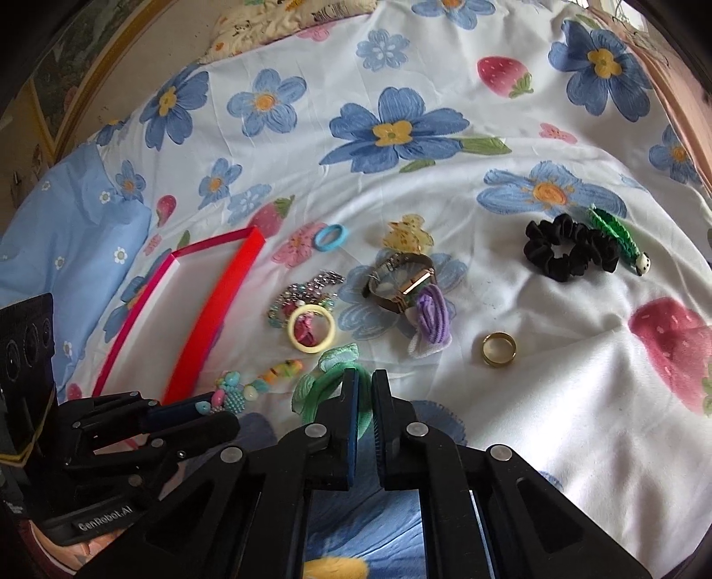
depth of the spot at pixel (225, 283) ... 264 millimetres.
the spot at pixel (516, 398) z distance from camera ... 114 millimetres.
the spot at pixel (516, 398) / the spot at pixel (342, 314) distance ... 151 millimetres.
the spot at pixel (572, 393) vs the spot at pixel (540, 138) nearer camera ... The spot at pixel (572, 393).
